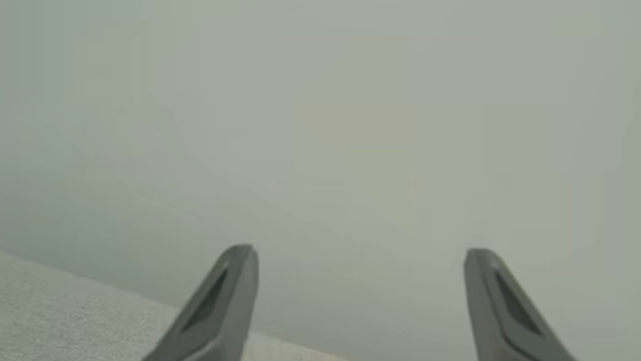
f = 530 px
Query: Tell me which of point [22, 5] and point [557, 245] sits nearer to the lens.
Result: Point [557, 245].
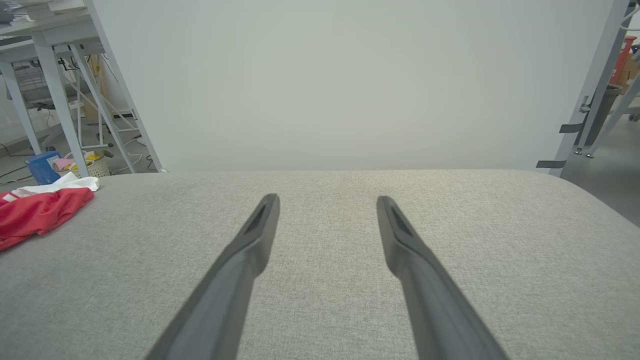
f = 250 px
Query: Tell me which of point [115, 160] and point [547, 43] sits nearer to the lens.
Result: Point [547, 43].
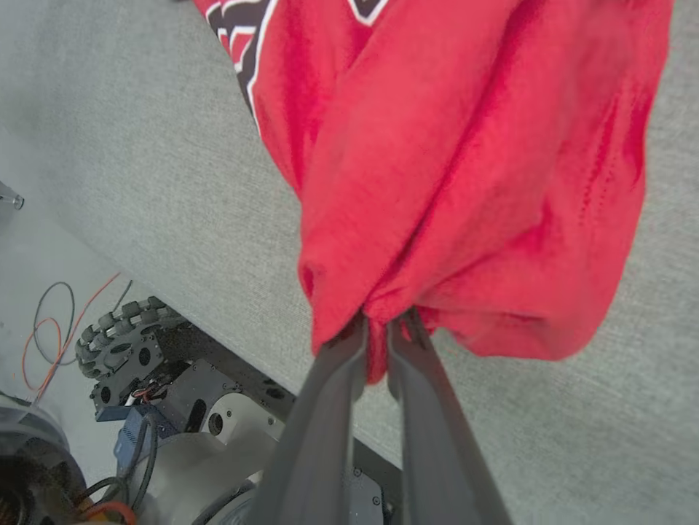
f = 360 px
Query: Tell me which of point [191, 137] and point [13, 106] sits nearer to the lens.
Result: Point [191, 137].
